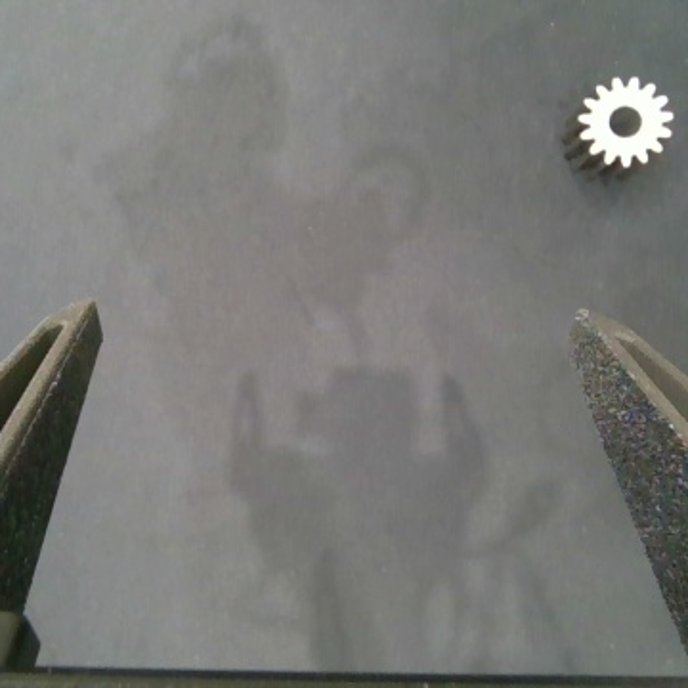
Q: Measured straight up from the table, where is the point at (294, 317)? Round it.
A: 0 cm
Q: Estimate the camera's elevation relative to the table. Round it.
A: 33 cm
